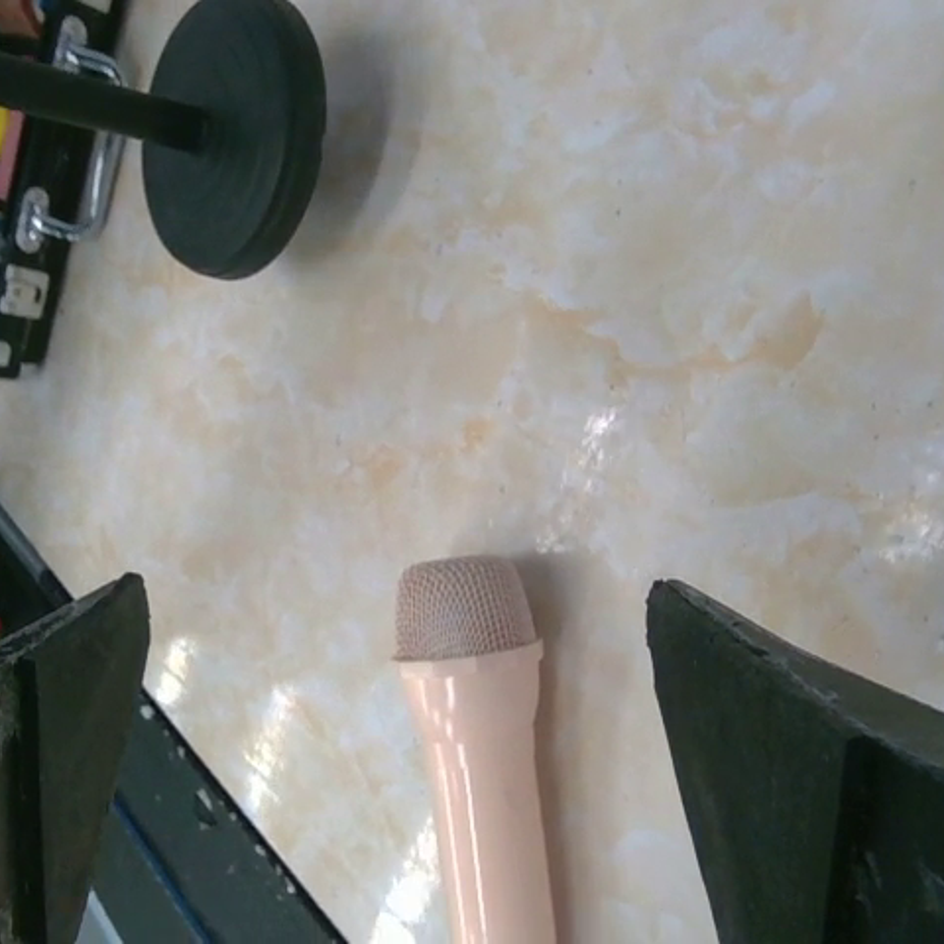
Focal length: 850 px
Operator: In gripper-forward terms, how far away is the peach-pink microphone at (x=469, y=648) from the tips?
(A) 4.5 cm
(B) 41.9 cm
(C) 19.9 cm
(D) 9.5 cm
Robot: A
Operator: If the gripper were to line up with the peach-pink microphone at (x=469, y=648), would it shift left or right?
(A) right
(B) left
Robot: A
